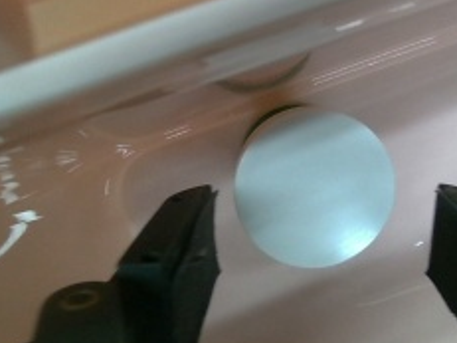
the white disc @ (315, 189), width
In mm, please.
40mm.
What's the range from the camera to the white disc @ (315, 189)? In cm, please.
10.6cm.
